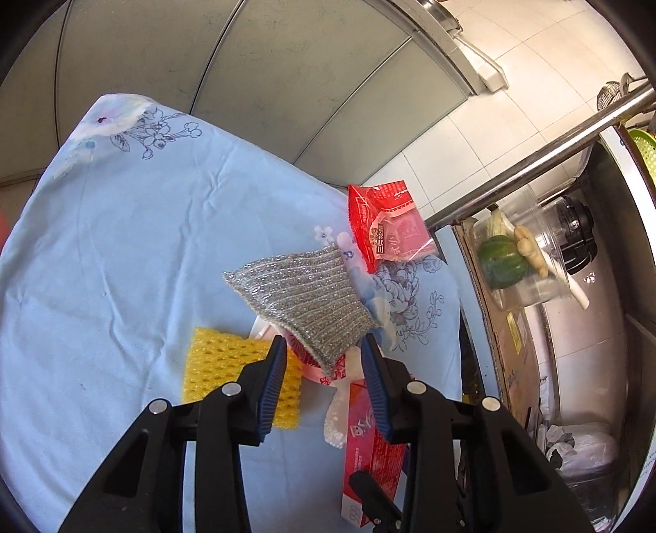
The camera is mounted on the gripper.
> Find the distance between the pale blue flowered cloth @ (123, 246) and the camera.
about 0.129 m
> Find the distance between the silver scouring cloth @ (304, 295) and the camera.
about 0.167 m
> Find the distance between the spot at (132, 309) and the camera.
about 0.123 m
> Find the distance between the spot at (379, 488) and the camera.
about 0.117 m
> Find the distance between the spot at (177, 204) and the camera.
about 0.162 m
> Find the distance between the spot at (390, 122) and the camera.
about 0.710 m
